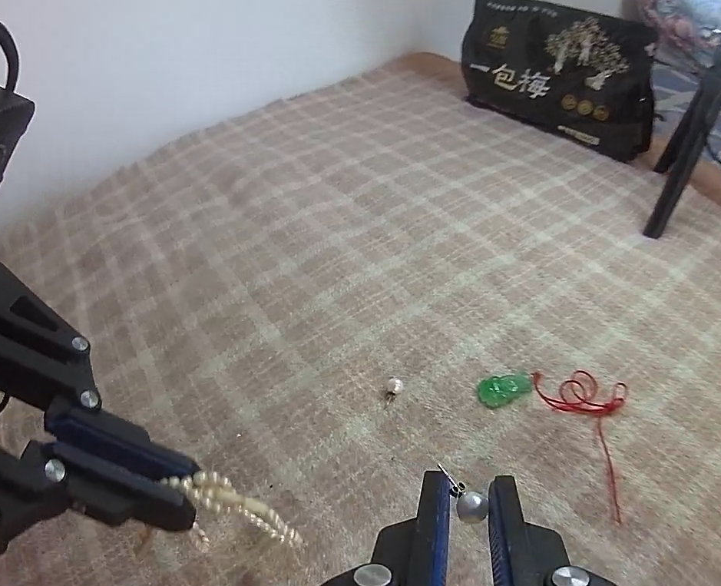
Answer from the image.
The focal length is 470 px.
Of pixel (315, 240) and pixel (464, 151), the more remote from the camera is pixel (464, 151).
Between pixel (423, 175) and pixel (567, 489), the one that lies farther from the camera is pixel (423, 175).
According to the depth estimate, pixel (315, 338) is 279 mm from the camera.
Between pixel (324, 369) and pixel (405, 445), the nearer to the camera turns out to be pixel (405, 445).
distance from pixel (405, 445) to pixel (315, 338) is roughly 90 mm
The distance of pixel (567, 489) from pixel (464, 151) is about 346 mm.
